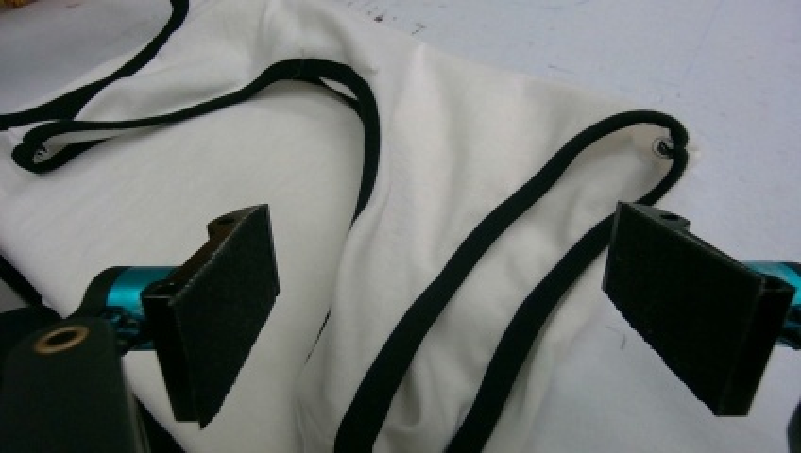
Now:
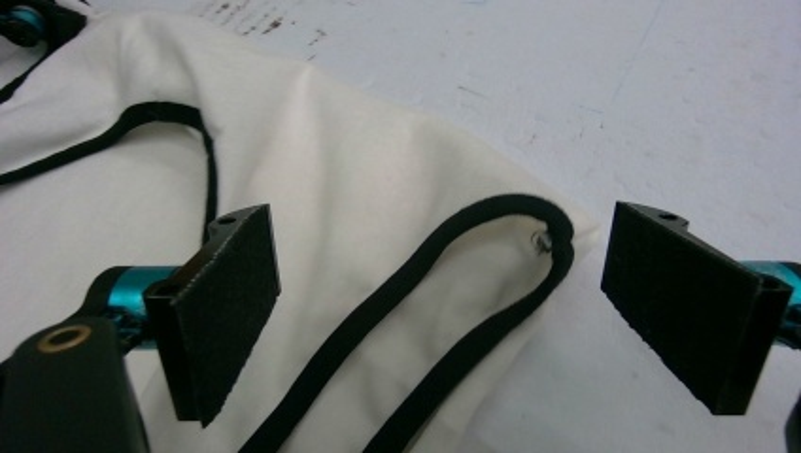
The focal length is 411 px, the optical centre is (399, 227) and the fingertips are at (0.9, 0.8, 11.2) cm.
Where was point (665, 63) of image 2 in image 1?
[726, 52]
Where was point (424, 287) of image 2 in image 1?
[555, 191]
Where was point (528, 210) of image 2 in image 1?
[650, 119]
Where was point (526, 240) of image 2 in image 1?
[647, 146]
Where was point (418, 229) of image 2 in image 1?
[541, 153]
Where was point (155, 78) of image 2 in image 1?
[300, 39]
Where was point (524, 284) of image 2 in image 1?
[644, 184]
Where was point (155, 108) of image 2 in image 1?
[299, 64]
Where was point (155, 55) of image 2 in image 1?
[301, 21]
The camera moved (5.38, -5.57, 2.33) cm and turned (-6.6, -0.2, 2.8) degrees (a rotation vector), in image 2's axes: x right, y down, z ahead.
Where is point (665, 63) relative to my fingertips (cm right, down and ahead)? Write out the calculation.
Match in image 1: (726, 52)
Lens distortion: small
With the camera's turn undone = (726, 52) rotated by (6.6, 0.2, -2.8) degrees = (738, -25)
Parallax in y = -25 - 63 = -88 px
Pixels from centre = -25 - 227 = -252 px
Depth = (focal length · move down - pixels from centre · move ahead) / parallax = (411 · (-5.57) - (-252) · 2.33) / (-88) = (-2289.27 - (-587.16)) / (-88) = -1702.11 / (-88) = 19.3 cm
Right of the camera ≈ 12.7 cm
Down from the camera ≈ -7.8 cm
From the fingertips = (right, down, depth) - fingertips = (12.7, -7.8, 19.3) - (0.9, 0.8, 11.2) = (11.8, -8.6, 8.1) cm
Would the fingertips close on that exact spot? no
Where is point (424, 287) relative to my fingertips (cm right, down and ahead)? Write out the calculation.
Match in image 1: (555, 191)
Lens distortion: small
With the camera's turn undone = (555, 191) rotated by (6.6, 0.2, -2.8) degrees = (556, 135)
Parallax in y = 135 - 287 = -152 px
Pixels from centre = 135 - 227 = -92 px
Depth = (focal length · move down - pixels from centre · move ahead) / parallax = (411 · (-5.57) - (-92) · 2.33) / (-152) = (-2289.27 - (-214.36)) / (-152) = -2074.91 / (-152) = 13.7 cm
Right of the camera = (x - centre x) · depth / focal length = (424 - 399) · 13.7 / 411 = 0.8 cm
Down from the camera = (y - centre y) · depth / focal length = (287 - 227) · 13.7 / 411 = 2.0 cm
From the fingertips = (right, down, depth) - fingertips = (0.8, 2.0, 13.7) - (0.9, 0.8, 11.2) = (-0.1, 1.2, 2.5) cm
Would the fingertips close on that exact spot? no
